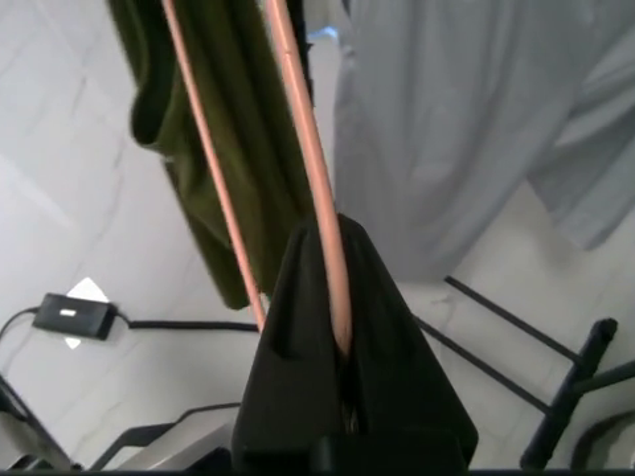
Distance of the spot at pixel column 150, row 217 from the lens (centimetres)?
132.5
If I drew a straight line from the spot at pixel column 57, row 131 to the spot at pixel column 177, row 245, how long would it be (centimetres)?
74.6
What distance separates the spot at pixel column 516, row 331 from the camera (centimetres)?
108.1
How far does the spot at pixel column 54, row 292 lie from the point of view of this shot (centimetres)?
119.5
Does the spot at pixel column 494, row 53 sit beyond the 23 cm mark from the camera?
yes
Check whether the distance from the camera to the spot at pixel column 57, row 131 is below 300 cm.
yes
